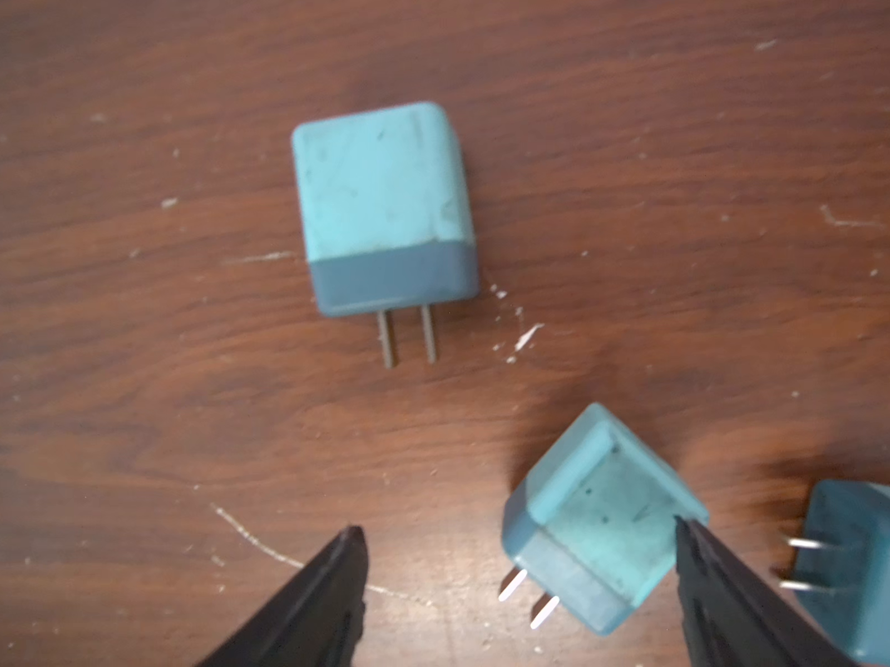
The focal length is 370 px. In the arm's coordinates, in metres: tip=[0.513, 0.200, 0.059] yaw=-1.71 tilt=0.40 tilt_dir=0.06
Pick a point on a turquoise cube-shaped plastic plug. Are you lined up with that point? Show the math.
Turquoise cube-shaped plastic plug: pixel (599, 519)
Going straight down, the gripper lands at: (521, 533)
Offset right in the image: about 0.021 m
Offset up in the image: about 0.005 m
Image right, in the arm's axes = (cos(yaw), sin(yaw)) = (cos(-1.71), sin(-1.71)) = (-0.139, -0.990)
Image up, in the arm's axes = (-sin(yaw), cos(yaw)) = (0.990, -0.139)
Move = offset right * image right + offset up * image up = 0.021 * (-0.139, -0.990) + 0.005 * (0.990, -0.139) = (0.002, -0.021) m
New position = tip + move = (0.513, 0.200) + (0.002, -0.021) = (0.515, 0.179) m
Distance to move = sqrt(0.002^2 + (-0.021)^2) = 0.021 m
Lined up (within 0.02 m)? 0.021 >= 0.02, so no
